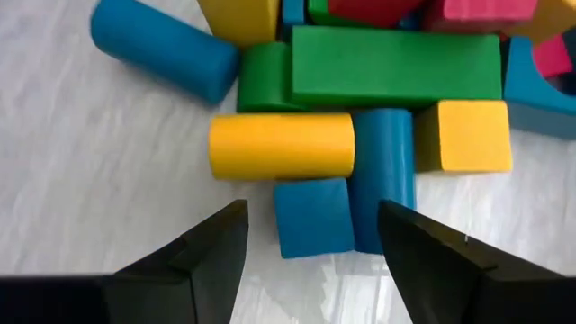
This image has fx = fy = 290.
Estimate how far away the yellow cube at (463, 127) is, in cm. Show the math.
True span ≈ 3.0 cm
Edges: (463, 101), (463, 172)
Apparent span = 172 - 101 = 71 px
Depth = focal length · true span / apparent span = 290 · 3.0 / 71 = 12.3 cm
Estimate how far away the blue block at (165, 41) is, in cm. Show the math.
True span ≈ 2.5 cm
Edges: (151, 72), (176, 20)
Apparent span = √((176 - 151)² + (72 - 20)²) = 58 px
Depth = focal length · true span / apparent span = 290 · 2.5 / 58 = 12.5 cm
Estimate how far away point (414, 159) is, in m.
0.126
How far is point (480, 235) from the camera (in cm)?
14.8
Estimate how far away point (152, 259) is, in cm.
6.2
